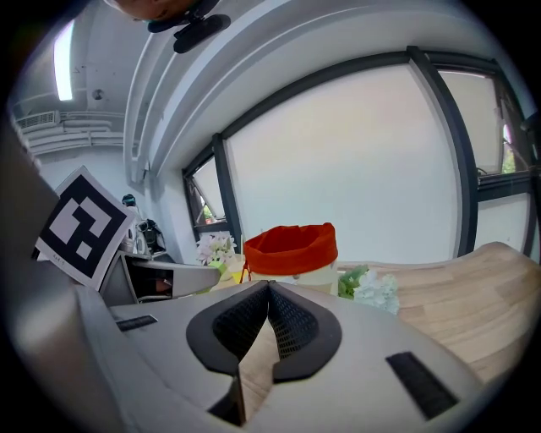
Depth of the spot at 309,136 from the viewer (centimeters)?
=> 70.5 centimetres.
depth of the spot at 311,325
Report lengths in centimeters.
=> 5.4 centimetres.
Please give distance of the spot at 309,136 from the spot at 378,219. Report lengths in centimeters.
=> 63.8 centimetres.
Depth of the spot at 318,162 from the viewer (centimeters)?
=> 71.4 centimetres.
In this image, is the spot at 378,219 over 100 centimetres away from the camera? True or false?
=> False.
